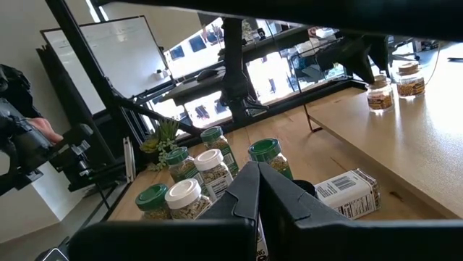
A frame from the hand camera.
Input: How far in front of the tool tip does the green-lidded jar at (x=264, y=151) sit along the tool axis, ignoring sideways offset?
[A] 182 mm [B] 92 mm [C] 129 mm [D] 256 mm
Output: [A]
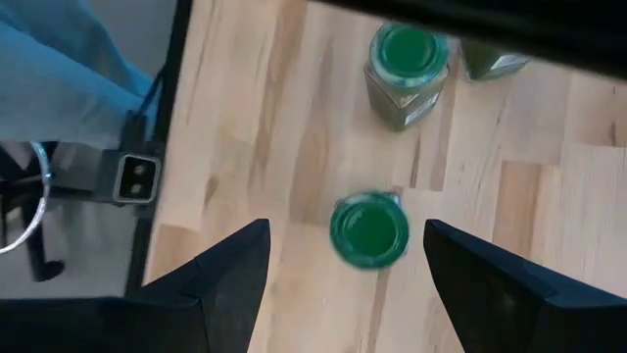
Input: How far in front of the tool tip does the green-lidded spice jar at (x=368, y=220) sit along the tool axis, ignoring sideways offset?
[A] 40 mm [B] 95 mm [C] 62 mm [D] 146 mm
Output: [C]
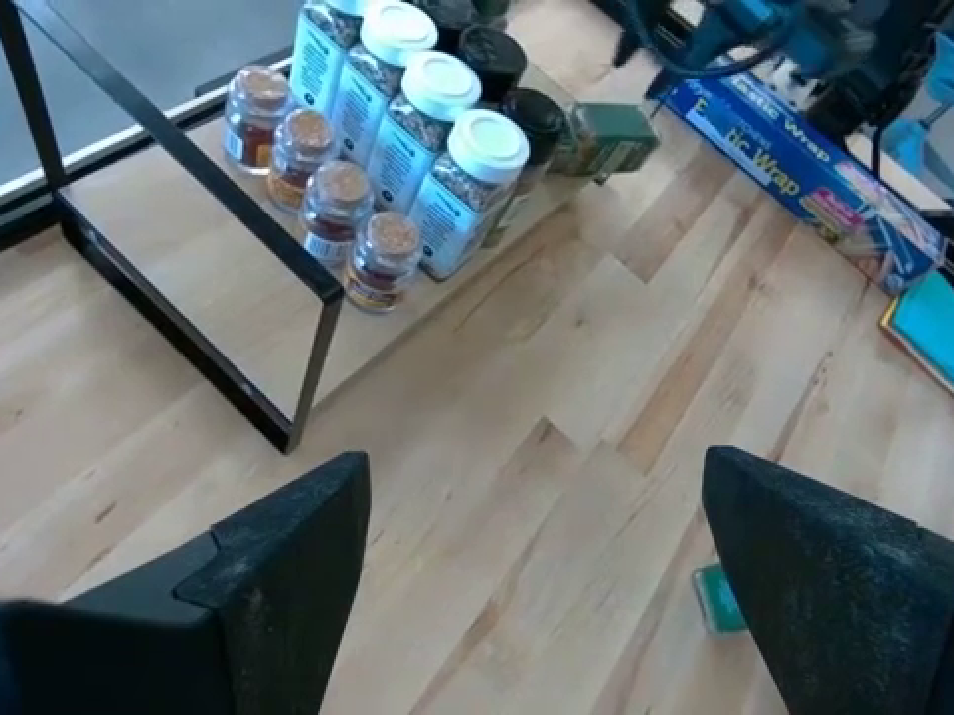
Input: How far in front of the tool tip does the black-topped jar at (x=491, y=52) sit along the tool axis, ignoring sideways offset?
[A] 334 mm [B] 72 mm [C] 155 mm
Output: [A]
